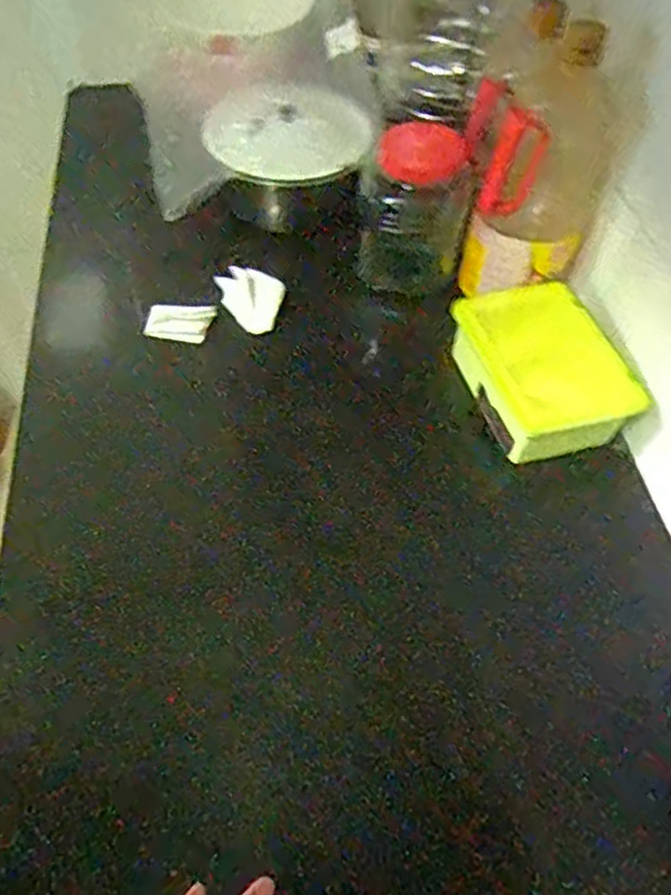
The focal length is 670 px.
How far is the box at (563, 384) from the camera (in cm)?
65.0
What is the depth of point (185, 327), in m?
0.721
